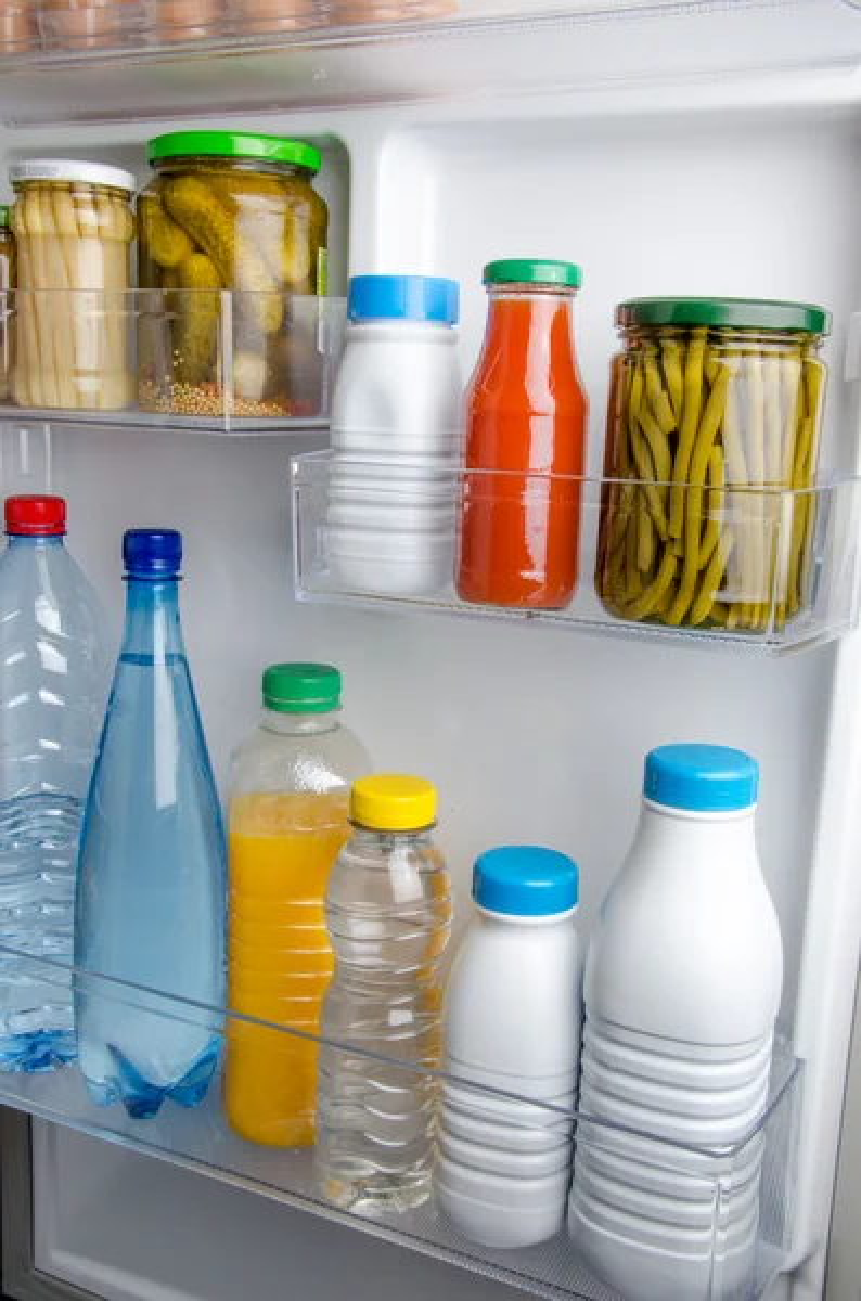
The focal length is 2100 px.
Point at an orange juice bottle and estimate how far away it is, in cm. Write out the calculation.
Pixel: (285, 898)
Edges: (263, 1141), (302, 664)
Size in the image = √((302 - 263)² + (1141 - 664)²) = 479 px
Real size ≈ 23.3 cm
Distance = focal length · real size / size in the image = 2100 · 23.3 / 479 = 102.2 cm
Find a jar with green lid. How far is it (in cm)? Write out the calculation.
Pixel: (710, 465)
Edges: (697, 625), (727, 300)
Size in the image = √((727 - 697)² + (625 - 300)²) = 326 px
Real size ≈ 13.4 cm
Distance = focal length · real size / size in the image = 2100 · 13.4 / 326 = 86.3 cm
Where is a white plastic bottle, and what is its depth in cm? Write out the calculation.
Pixel: (512, 1054)
Edges: (495, 1245), (525, 851)
Size in the image = √((525 - 495)² + (1245 - 851)²) = 395 px
Real size ≈ 17.5 cm
Distance = focal length · real size / size in the image = 2100 · 17.5 / 395 = 93.0 cm
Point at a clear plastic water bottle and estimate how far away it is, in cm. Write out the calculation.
Pixel: (150, 864)
Edges: (146, 1115), (155, 530)
Size in the image = √((155 - 146)² + (1115 - 530)²) = 585 px
Real size ≈ 28.8 cm
Distance = focal length · real size / size in the image = 2100 · 28.8 / 585 = 103.4 cm
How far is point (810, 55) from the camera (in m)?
0.914
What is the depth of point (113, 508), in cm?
115.0
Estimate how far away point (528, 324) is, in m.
0.913
